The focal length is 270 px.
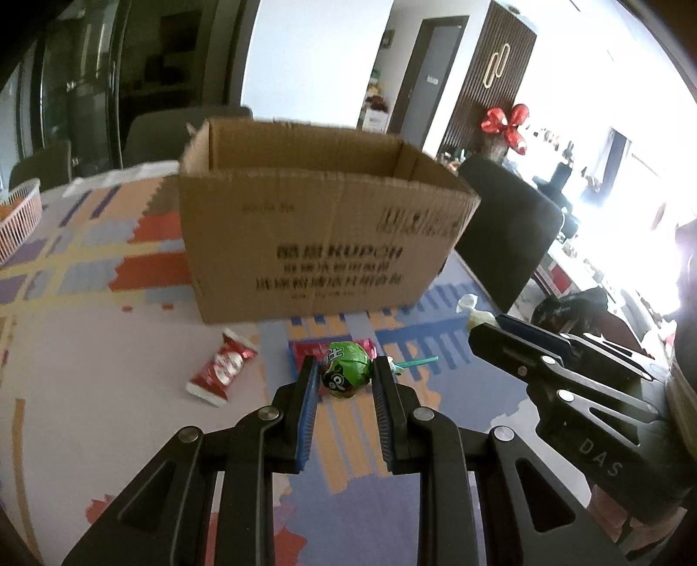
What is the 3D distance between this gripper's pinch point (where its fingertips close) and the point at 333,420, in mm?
93

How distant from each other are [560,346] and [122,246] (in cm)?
45.8

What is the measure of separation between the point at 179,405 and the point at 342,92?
1.386m

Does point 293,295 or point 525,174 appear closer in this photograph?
point 293,295

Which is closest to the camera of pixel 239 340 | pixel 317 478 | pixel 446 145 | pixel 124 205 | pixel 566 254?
pixel 317 478

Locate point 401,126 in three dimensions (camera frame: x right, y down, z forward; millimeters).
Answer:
(733, -2224, 2938)

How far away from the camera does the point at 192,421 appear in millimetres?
166

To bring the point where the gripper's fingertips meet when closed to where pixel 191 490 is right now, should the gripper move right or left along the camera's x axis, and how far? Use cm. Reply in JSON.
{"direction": "left", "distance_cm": 3.7}

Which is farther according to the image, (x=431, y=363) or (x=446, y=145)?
(x=446, y=145)

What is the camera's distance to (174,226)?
12.26 inches

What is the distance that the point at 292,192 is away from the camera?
0.493ft

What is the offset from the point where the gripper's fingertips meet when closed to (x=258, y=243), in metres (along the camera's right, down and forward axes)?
(-0.058, -0.071, 0.042)

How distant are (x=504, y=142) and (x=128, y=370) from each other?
9.545 feet

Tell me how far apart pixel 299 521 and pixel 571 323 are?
1.892 ft

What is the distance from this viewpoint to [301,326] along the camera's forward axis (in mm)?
253

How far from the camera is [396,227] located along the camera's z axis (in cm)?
19.6

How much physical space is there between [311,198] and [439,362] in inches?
7.94

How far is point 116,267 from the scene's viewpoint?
0.239 metres

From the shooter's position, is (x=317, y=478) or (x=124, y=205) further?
(x=124, y=205)

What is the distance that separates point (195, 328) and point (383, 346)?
181 millimetres

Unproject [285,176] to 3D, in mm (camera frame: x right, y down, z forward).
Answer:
(-34, -69, 141)

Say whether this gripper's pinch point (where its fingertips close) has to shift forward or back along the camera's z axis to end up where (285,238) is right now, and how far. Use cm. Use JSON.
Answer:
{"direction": "forward", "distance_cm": 4.6}

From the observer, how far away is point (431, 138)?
2192 millimetres

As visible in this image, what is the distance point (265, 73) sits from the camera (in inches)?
33.78

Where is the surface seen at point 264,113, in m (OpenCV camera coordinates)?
(-0.383, -0.868, 1.014)

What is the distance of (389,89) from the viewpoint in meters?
2.756

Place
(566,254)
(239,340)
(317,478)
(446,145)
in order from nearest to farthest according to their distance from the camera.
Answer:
(317,478) → (239,340) → (566,254) → (446,145)
